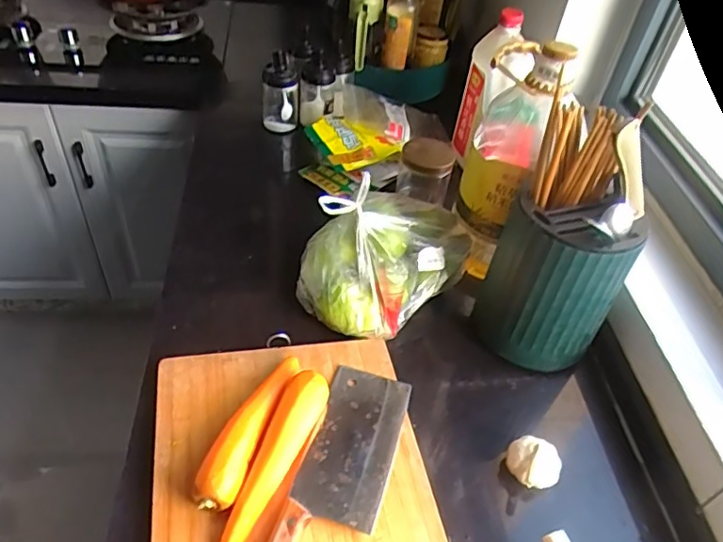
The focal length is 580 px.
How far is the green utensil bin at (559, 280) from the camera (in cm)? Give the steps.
Edge pixels: (614, 192), (522, 367)
True size ≈ 24.1 cm
Size in the image = √((614 − 522)² + (367 − 192)²) = 198 px
Depth = focal length × true size ÷ size in the image = 580 × 24.1 ÷ 198 = 70.6 cm
